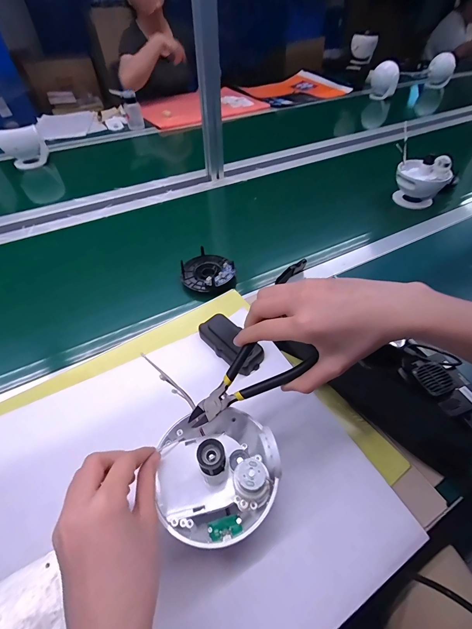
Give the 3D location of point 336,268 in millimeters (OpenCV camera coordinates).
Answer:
(195, -88, 565)

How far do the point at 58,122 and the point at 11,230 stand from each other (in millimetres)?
782

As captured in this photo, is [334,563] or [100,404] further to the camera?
[100,404]

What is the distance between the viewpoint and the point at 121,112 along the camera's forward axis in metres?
1.174

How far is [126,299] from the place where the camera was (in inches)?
37.73

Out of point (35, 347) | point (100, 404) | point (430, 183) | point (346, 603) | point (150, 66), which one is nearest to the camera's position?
point (346, 603)

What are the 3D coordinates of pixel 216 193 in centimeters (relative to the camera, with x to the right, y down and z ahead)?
(-5.8, -36.3, 88.3)

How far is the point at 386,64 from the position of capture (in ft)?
4.394

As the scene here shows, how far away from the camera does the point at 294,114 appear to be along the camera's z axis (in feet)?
4.214

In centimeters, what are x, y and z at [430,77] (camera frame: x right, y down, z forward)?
(105.5, -128.6, 158.9)

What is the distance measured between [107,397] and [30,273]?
1.956ft

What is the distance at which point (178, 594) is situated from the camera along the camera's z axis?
0.276 metres

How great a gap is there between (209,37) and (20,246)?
0.685 m

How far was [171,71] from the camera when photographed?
1273 millimetres

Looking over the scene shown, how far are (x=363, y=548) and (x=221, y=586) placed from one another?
145mm

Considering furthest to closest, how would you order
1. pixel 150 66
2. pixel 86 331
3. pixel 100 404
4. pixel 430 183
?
1. pixel 150 66
2. pixel 86 331
3. pixel 430 183
4. pixel 100 404

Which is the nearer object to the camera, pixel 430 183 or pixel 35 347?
pixel 430 183

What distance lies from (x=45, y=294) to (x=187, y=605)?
0.825 meters

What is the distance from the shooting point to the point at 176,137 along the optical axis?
4.618ft

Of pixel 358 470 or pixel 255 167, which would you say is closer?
pixel 358 470

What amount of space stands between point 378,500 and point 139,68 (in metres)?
1.585

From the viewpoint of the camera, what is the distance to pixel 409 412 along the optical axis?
1.146ft

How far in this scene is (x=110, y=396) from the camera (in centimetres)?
42.3
